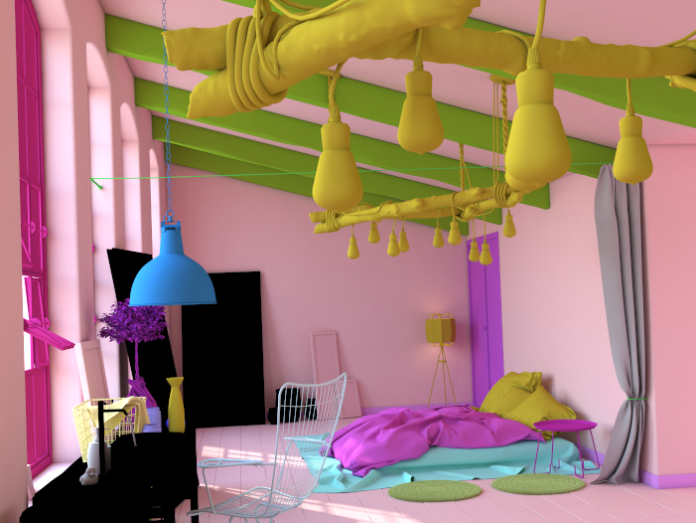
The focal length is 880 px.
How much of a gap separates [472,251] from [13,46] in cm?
442

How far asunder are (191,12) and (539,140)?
5.95 m

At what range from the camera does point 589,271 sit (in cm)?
875

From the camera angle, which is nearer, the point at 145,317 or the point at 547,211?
the point at 145,317

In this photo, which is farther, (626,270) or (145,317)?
(626,270)

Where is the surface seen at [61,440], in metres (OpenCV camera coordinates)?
(-1.85, 1.16, 5.69)

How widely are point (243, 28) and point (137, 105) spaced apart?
793cm

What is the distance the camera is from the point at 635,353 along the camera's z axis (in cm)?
745

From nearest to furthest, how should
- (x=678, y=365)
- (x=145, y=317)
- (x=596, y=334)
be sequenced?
(x=145, y=317) → (x=678, y=365) → (x=596, y=334)

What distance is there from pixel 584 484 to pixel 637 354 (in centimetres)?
123

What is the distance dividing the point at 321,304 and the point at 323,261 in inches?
25.8

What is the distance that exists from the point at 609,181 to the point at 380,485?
3.37 m

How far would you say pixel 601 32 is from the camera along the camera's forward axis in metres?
5.38

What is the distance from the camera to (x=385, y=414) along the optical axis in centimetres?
982

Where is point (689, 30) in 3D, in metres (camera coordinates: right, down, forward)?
(1.97, -1.33, 5.06)

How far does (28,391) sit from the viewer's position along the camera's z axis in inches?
205

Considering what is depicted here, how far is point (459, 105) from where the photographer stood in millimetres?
7639

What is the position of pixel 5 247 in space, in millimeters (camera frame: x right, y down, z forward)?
(-1532, -63, 3977)

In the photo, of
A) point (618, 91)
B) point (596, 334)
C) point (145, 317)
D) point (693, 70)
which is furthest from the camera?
point (596, 334)

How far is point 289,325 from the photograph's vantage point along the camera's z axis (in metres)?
13.1

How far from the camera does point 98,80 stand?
7.51m

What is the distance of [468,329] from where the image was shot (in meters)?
13.4
